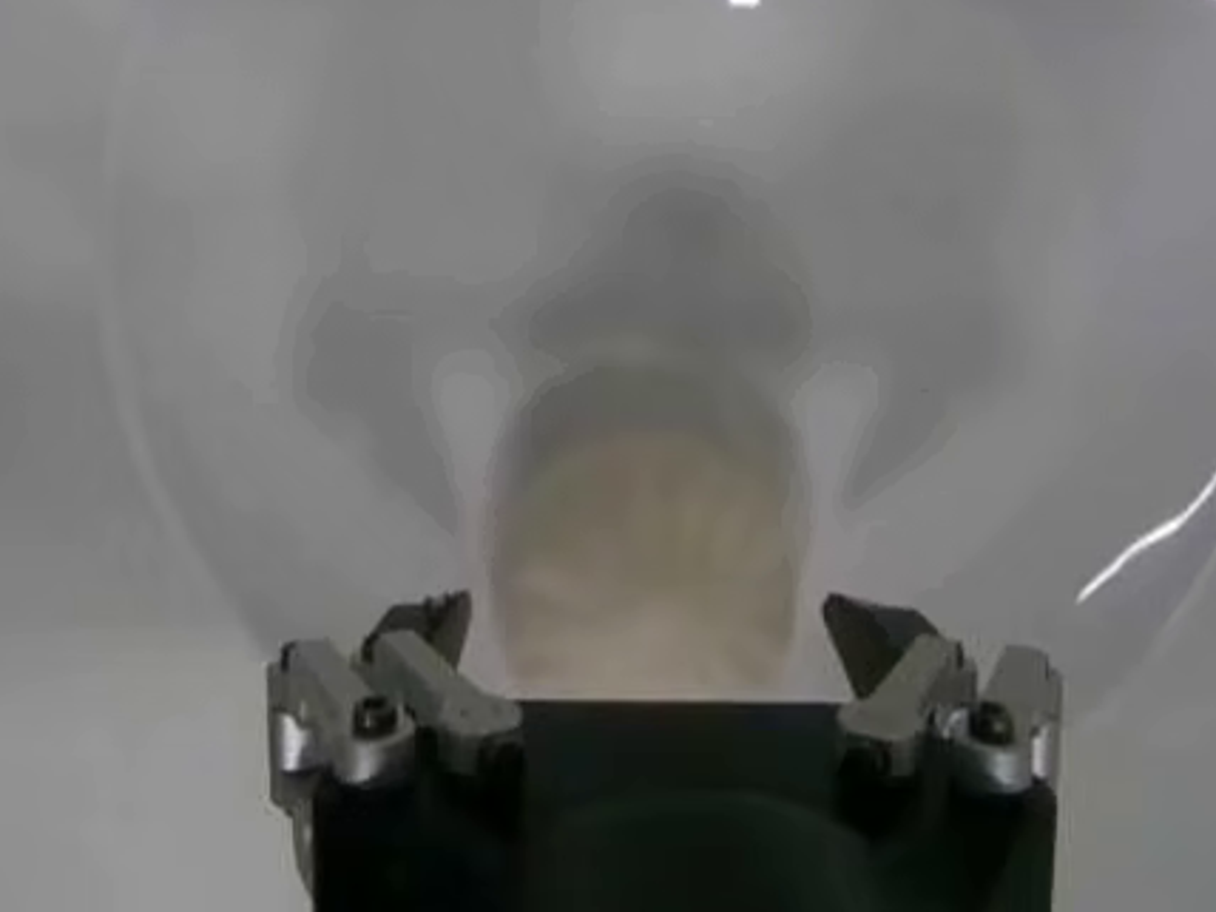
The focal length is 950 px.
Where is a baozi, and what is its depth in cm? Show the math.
Pixel: (646, 535)
Edge pixels: (492, 529), (808, 529)
Size in the image = 808 - 492 = 316 px
Physical size ≈ 8.7 cm
Depth = focal length × physical size / size in the image = 950 × 8.7 / 316 = 26.2 cm
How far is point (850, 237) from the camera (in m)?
0.264
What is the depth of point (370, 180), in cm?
25.1
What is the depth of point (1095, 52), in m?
0.267
